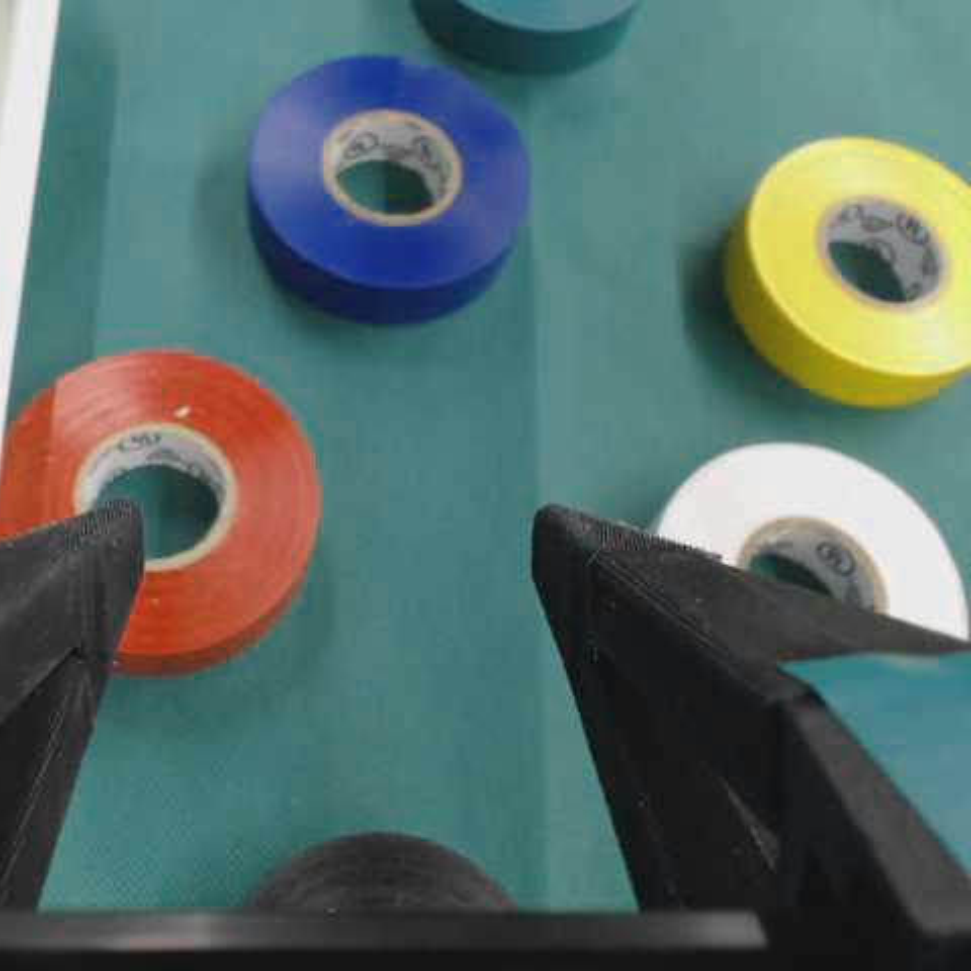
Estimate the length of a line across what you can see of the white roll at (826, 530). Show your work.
True size ≈ 3.0 cm
Edges: (813, 574), (850, 458)
Apparent size = √((850 − 813)² + (574 − 458)²) = 122 px
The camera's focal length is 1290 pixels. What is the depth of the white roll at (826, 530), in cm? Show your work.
Distance from the camera = focal length × true size / apparent size = 1290 × 3.0 / 122 = 31.7 cm
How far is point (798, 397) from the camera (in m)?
0.34
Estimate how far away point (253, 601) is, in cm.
28.3
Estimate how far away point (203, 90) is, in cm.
36.2
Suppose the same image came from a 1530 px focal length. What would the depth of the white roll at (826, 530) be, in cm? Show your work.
Distance from the camera = focal length × true size / apparent size = 1530 × 3.0 / 122 = 37.6 cm
